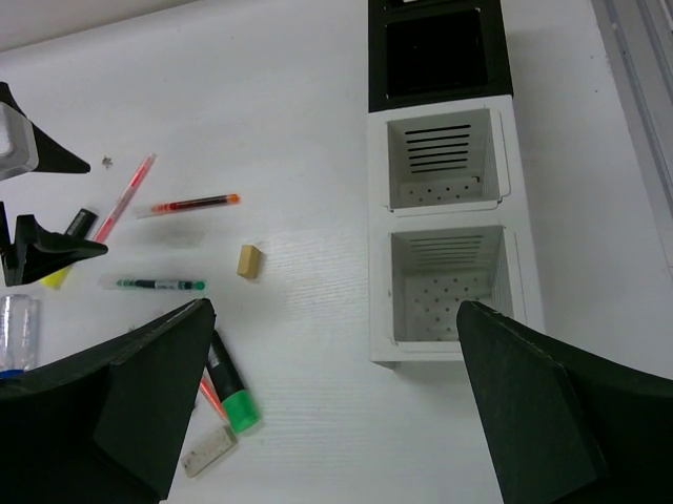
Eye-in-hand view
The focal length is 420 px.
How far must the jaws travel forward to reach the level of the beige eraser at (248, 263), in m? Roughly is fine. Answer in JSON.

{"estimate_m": 0.19}

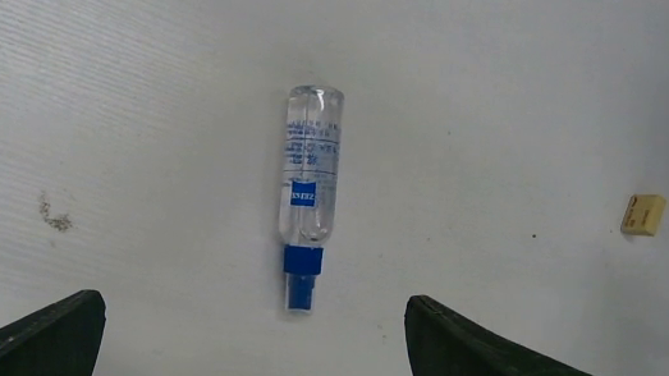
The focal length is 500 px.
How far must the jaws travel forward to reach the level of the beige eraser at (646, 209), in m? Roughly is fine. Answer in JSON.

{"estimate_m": 0.20}

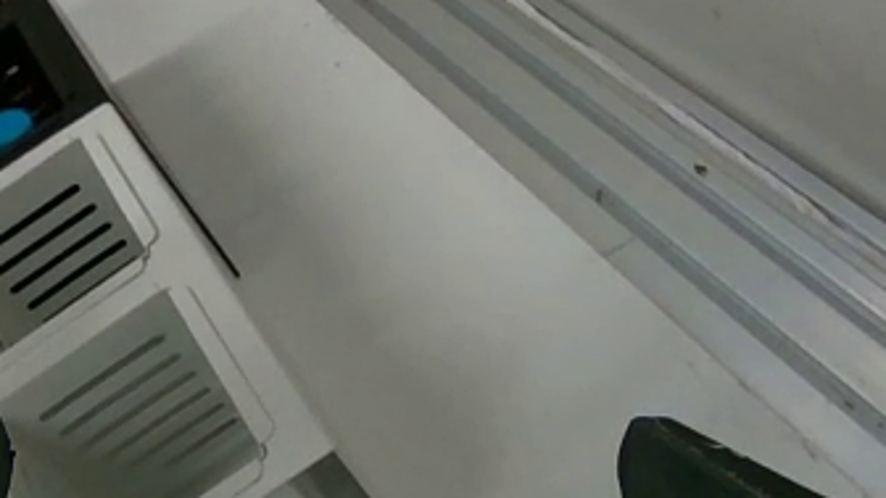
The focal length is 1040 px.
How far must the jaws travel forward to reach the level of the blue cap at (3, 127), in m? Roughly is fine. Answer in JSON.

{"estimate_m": 0.25}

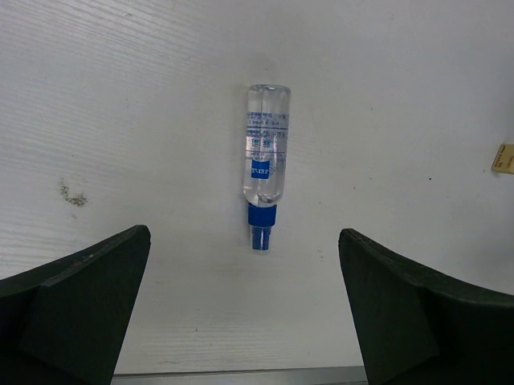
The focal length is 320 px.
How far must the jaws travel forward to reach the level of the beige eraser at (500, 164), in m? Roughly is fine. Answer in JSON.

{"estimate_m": 0.17}

